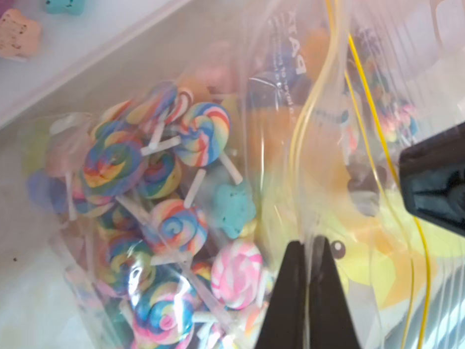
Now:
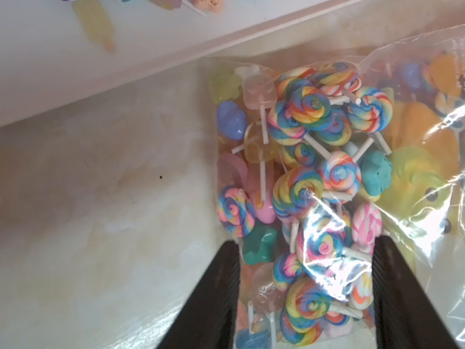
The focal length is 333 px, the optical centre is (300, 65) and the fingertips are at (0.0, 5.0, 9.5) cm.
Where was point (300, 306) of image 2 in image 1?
out of view
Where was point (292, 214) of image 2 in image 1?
[123, 293]
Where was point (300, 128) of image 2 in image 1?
[103, 193]
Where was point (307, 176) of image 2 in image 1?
[123, 248]
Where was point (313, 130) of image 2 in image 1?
[122, 188]
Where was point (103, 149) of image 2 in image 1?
out of view
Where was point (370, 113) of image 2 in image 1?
[198, 141]
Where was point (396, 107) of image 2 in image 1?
[244, 120]
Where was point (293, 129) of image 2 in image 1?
[98, 195]
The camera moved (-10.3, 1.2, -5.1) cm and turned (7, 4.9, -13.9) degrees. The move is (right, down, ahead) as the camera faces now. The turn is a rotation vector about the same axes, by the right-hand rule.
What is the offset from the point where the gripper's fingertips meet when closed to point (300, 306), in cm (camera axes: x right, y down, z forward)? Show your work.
Same point in image 1: out of view, so can't triangulate
Depth ≈ 17.2 cm
Right of the camera ≈ 0.0 cm
Down from the camera ≈ 11.6 cm
Offset = (right, down, depth) - fingertips = (0.0, 11.6, 17.2) - (0.0, 5.0, 9.5) = (0.0, 6.6, 7.7) cm
Between the fingers? no
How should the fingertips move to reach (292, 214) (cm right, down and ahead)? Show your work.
Same point in image 1: (123, 293)
Lens distortion: small
Corrected for the turn = (123, 293) rotated by (-7, -4.9, 13.9) degrees = (1, 312)
Disparity in x = 1 - 292 = -291 px
Pixels from centre = 1 - 300 = -299 px
Depth = (focal length × move right - pixels from centre × move ahead) / disparity = (333 × (-10.3) - (-299) × (-5.1)) / (-291) = (-3429.9 - 1524.9) / (-291) = -4954.8 / (-291) = 17.0 cm
Right of the camera ≈ -0.4 cm
Down from the camera ≈ 7.1 cm
Offset = (right, down, depth) - fingertips = (-0.4, 7.1, 17.0) - (0.0, 5.0, 9.5) = (-0.4, 2.1, 7.5) cm
Between the fingers? no
